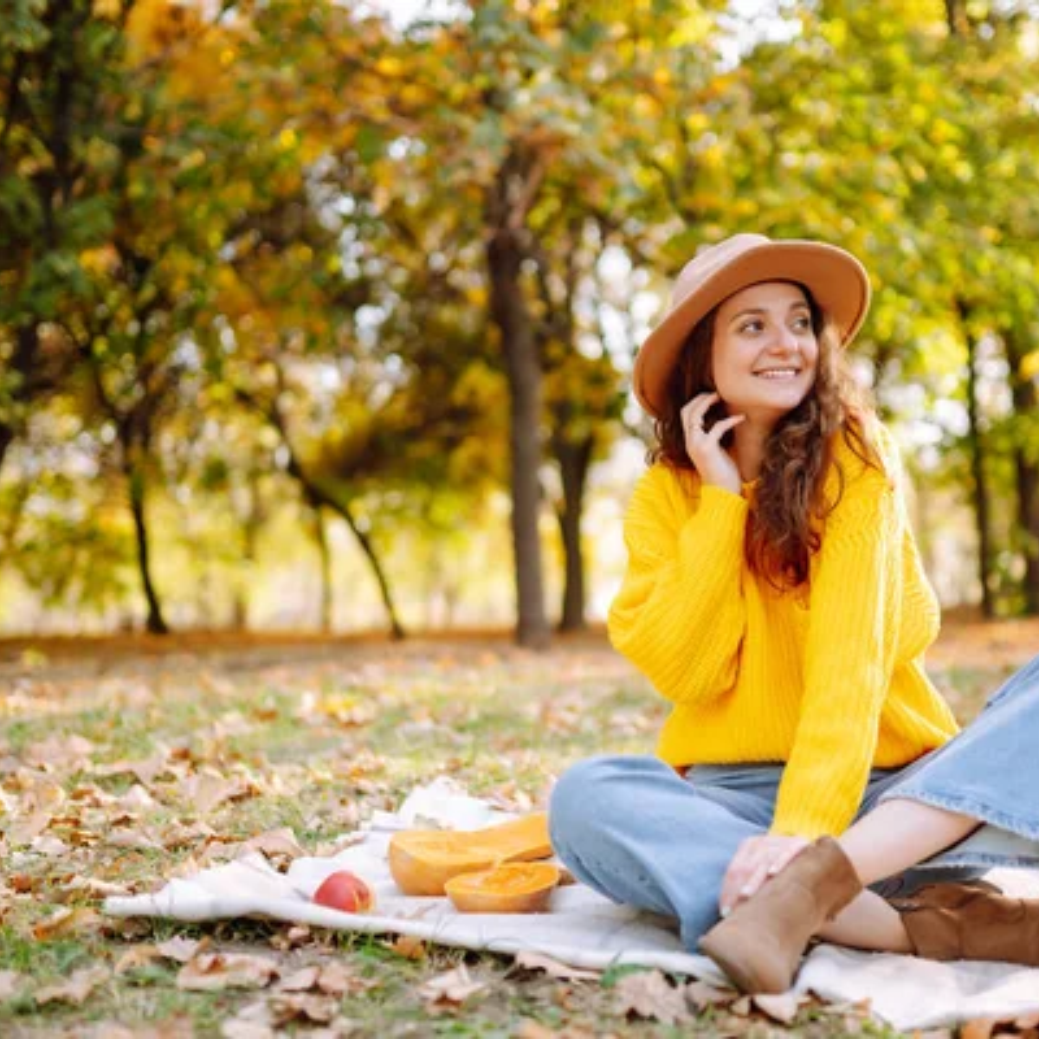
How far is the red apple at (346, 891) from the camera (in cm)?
322.5
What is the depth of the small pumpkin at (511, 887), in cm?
331.4
